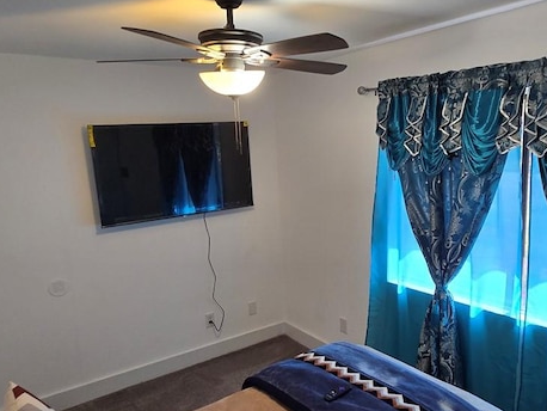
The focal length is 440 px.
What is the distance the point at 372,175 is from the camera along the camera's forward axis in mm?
3039

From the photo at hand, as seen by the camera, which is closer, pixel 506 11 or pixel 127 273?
pixel 506 11

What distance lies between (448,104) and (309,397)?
171 cm

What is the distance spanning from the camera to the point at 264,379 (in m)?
2.04

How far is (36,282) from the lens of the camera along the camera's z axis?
299cm

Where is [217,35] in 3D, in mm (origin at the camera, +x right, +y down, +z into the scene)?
(-195, -605, 1619)

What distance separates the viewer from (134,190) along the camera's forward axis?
126 inches

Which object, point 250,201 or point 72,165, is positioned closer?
point 72,165

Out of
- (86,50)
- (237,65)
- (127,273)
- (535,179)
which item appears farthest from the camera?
(127,273)

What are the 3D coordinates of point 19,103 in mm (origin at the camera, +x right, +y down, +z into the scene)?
(-1571, -629, 2870)

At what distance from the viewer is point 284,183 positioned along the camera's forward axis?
387 cm

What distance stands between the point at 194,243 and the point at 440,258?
75.4 inches

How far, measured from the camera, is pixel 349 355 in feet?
7.00

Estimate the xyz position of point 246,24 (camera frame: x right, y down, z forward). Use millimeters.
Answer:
(-133, -925, 2321)

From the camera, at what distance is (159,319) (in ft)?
11.4

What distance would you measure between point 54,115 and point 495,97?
2665 mm

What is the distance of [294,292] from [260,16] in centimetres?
252

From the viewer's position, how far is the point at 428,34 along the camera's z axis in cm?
258

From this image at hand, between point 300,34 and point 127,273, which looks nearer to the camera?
point 300,34

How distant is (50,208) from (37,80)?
31.9 inches

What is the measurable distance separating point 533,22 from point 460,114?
524 mm

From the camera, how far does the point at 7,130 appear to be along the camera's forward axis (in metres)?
2.84

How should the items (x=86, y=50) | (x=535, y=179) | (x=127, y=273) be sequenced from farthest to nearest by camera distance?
1. (x=127, y=273)
2. (x=86, y=50)
3. (x=535, y=179)
